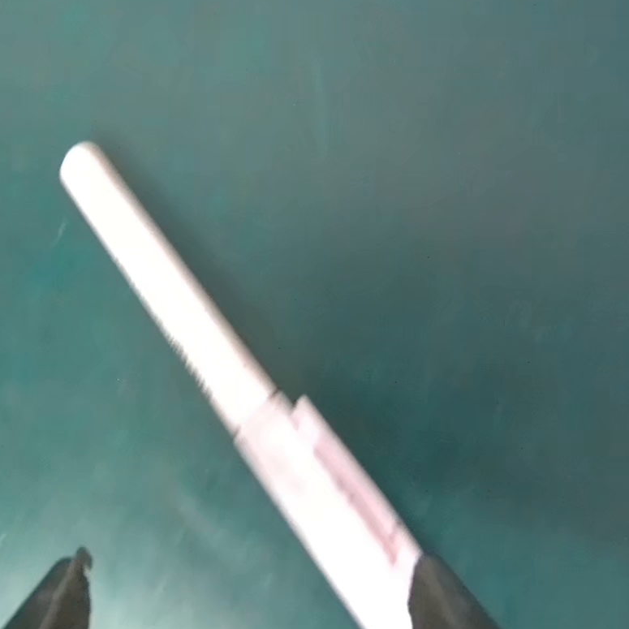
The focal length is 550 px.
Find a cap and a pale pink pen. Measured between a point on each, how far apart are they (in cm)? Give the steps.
Cap: pixel (326, 497), depth: about 12.3 cm
Pale pink pen: pixel (174, 288), depth: about 13.5 cm
Offset across the image: about 5.7 cm
Depth offset = 13.5 - 12.3 = 1.2 cm
Distance = sqrt(offset across the image^2 + depth offset^2) = sqrt(5.7^2 + 1.2^2) = 5.8 cm
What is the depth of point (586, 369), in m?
0.128
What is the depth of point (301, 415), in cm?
13.1
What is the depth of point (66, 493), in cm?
14.3
